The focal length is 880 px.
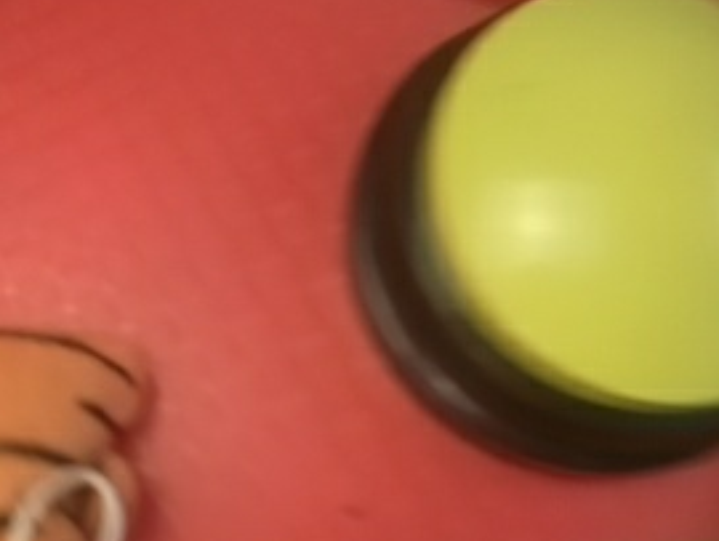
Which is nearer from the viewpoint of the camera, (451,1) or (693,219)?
(693,219)

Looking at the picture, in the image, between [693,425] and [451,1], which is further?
[451,1]

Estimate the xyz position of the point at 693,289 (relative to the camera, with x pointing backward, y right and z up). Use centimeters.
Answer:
(-14.0, 5.0, -0.3)

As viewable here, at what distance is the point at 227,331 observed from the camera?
0.161 metres

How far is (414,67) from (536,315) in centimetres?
5.6

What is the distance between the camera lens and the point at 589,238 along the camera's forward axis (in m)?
0.141

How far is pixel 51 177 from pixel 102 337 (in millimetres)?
33

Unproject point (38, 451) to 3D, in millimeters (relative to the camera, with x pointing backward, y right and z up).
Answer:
(-120, -45, -25)

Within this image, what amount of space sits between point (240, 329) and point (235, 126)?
1.59 inches

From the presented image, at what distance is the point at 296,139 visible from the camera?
0.175 metres

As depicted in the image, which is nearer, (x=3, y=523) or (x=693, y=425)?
(x=3, y=523)

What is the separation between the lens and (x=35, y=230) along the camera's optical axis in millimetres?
162

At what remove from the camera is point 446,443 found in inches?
6.35

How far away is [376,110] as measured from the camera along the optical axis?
7.04 inches

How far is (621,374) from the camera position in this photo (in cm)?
13.7

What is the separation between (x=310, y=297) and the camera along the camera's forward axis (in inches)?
6.52

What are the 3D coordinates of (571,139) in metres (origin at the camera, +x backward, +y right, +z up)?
(-0.144, 0.032, 0.020)

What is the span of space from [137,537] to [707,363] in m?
0.097

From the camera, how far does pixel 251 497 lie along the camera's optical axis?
0.503 ft

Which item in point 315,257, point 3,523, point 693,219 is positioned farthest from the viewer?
point 315,257

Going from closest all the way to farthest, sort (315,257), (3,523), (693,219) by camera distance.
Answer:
(3,523) < (693,219) < (315,257)

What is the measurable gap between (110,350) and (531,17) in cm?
9.0
